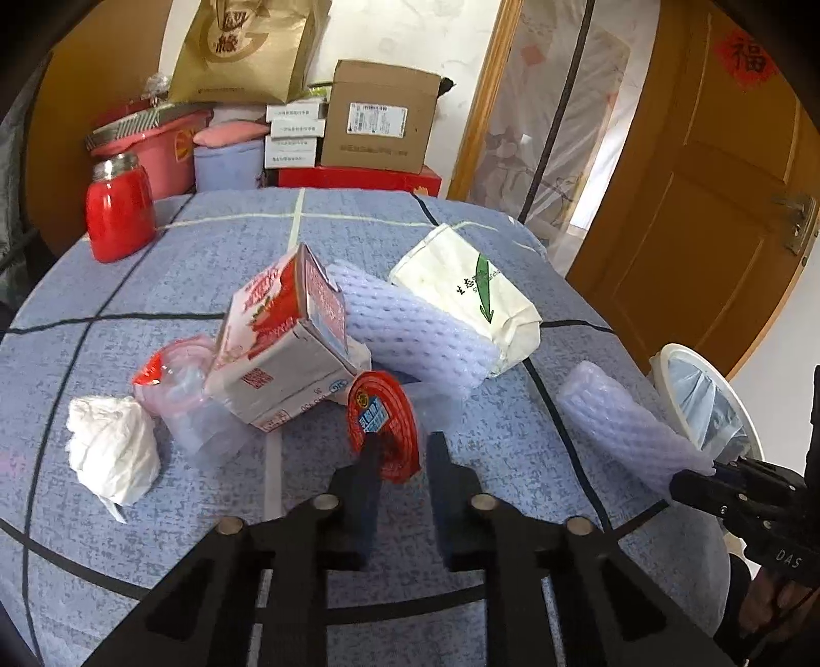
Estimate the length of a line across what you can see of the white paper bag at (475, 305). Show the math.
Real size ≈ 9.0 cm
Edge pixels: (415, 246), (527, 356)
Size in pixels = √((527 − 415)² + (356 − 246)²) = 157 px
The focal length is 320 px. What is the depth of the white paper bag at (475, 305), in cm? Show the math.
Depth = focal length × real size ÷ size in pixels = 320 × 9.0 ÷ 157 = 18.3 cm
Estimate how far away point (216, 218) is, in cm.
26.6
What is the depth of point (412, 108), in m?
0.537
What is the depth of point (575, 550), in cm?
5.4
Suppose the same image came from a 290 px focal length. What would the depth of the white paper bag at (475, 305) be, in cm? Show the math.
Depth = focal length × real size ÷ size in pixels = 290 × 9.0 ÷ 157 = 16.6 cm
